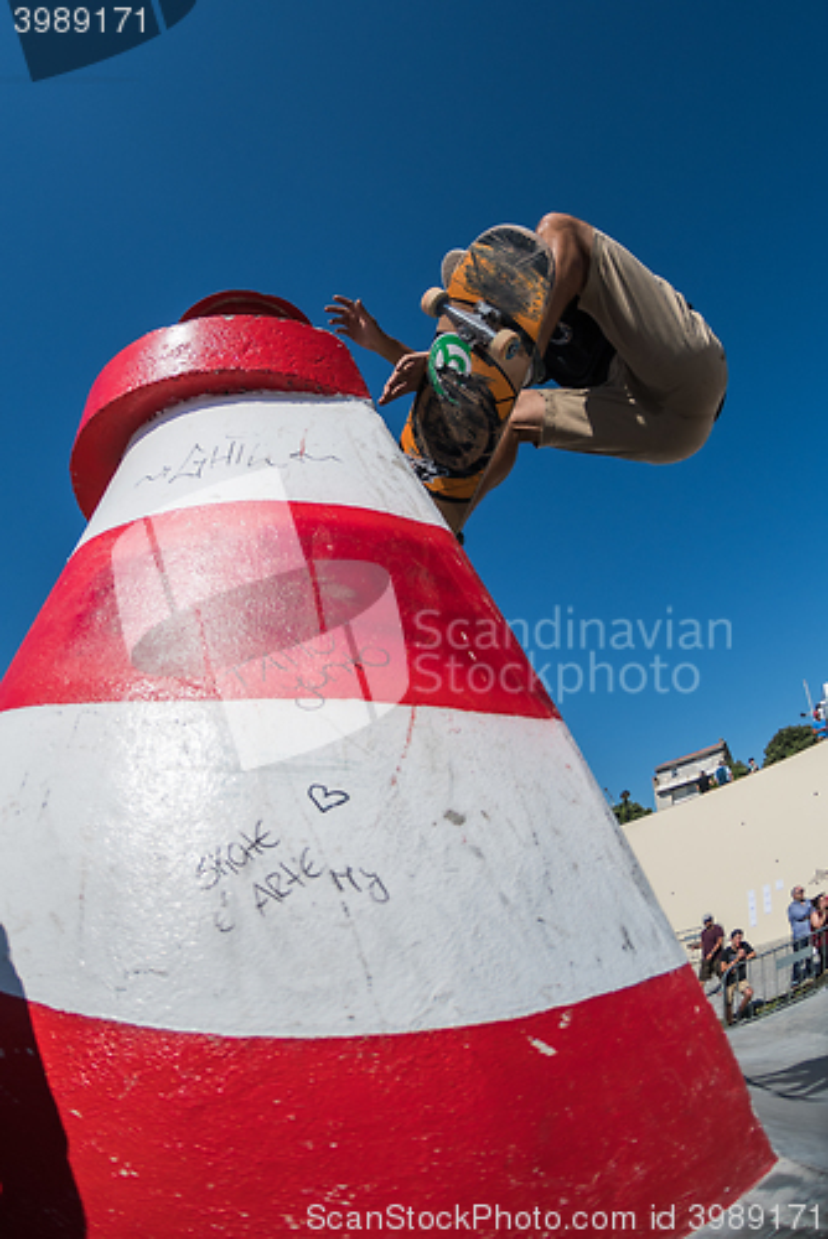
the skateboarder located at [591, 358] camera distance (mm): 2443
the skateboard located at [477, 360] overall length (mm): 720
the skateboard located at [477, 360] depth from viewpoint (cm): 205.5
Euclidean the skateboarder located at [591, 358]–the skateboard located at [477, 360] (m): 0.547
